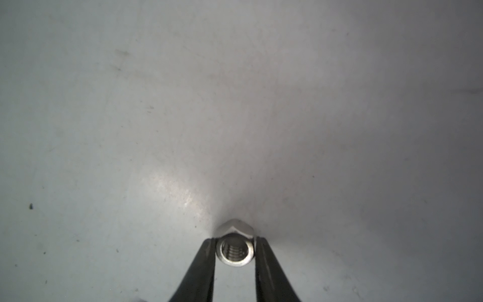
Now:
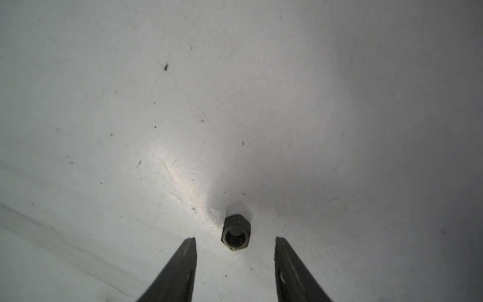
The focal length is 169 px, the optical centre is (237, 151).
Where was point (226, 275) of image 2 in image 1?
out of view
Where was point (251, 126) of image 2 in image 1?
[114, 241]
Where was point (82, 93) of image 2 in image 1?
out of view
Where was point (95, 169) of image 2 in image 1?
out of view
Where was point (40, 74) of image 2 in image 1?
out of view
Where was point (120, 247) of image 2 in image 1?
out of view
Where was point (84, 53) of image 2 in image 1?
out of view
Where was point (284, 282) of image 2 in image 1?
on the gripper
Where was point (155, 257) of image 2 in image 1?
out of view
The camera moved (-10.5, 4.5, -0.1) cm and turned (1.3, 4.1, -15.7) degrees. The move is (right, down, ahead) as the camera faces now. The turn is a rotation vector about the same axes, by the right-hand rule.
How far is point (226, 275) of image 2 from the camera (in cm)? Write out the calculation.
Same point in image 1: out of view, so can't triangulate
Depth by eye ≈ 12.0 cm
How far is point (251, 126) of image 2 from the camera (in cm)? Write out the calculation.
Same point in image 1: (114, 241)
Lens distortion: small, but non-square pixels can throw off triangulation
Depth by eye ≈ 9.9 cm
